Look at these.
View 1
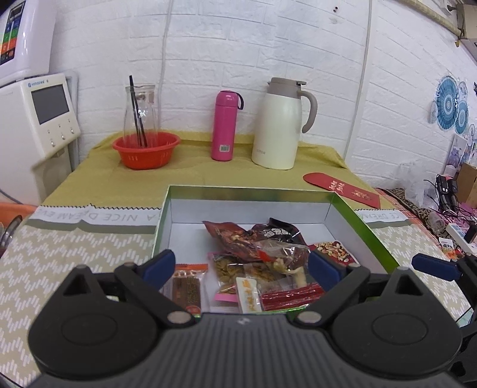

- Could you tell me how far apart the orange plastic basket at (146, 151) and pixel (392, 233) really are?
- 57.4 cm
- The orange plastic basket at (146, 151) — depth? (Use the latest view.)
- 46.4 cm
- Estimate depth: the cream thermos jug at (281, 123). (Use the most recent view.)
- 57.2 cm
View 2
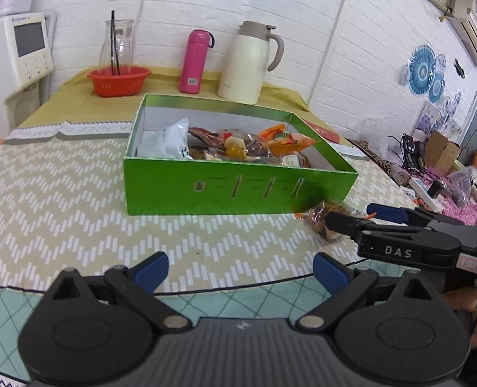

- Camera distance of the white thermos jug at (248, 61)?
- 58.6 cm
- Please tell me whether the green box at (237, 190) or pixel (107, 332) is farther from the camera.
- the green box at (237, 190)
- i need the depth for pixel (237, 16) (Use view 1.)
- 48.9 cm
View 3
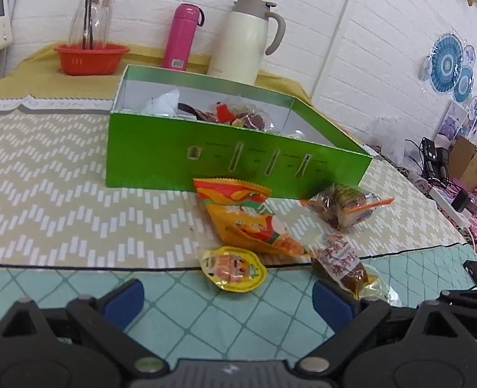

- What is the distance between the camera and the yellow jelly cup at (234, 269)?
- 17.3 cm
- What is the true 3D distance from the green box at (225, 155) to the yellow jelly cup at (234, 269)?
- 10.7 cm
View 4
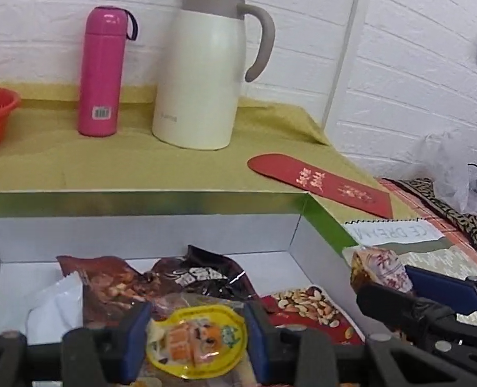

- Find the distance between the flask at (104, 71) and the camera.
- 52.6 cm
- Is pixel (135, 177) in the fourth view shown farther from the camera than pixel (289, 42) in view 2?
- no
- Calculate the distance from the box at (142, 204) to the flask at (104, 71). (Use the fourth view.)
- 31.9 cm
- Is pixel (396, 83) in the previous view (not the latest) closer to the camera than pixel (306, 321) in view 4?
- no
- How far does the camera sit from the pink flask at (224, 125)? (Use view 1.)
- 58.4 cm
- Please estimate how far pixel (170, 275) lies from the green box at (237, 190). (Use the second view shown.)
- 10.8 cm
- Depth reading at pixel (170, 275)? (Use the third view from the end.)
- 18.4 cm
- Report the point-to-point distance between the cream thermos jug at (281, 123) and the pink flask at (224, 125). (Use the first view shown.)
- 15.6 cm
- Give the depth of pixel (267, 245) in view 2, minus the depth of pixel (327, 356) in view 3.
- 17.7 cm
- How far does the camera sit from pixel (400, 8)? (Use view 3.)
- 75.6 cm
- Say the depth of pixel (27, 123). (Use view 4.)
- 53.7 cm
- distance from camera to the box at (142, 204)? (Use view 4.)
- 29.8 cm
